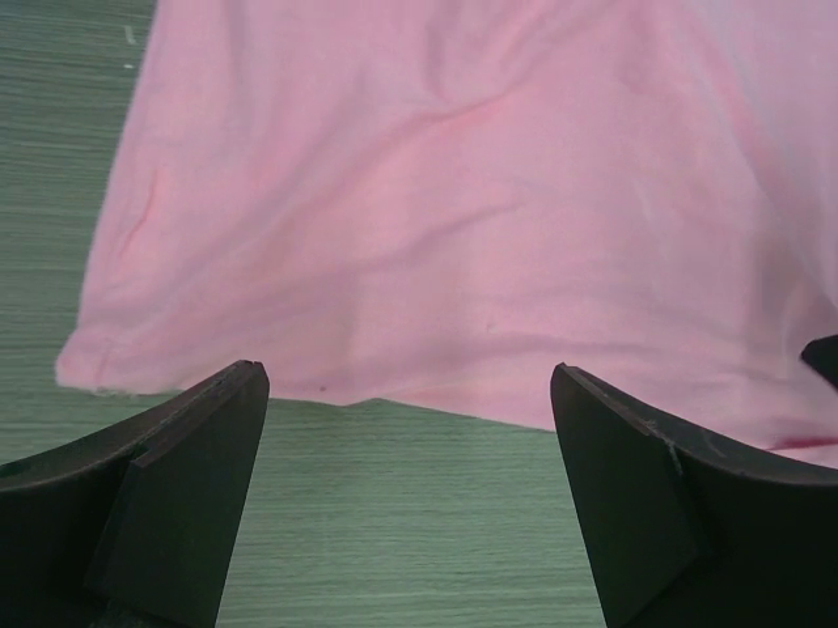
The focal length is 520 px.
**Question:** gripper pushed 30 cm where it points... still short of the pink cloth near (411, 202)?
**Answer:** nope

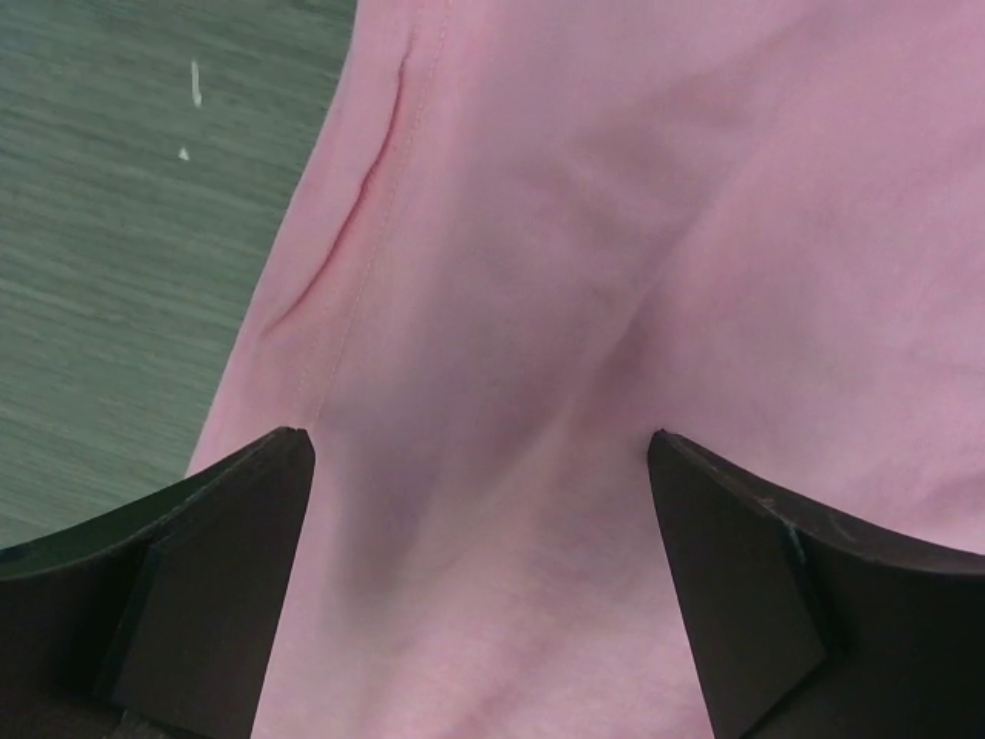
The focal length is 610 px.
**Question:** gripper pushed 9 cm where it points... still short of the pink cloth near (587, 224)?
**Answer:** nope

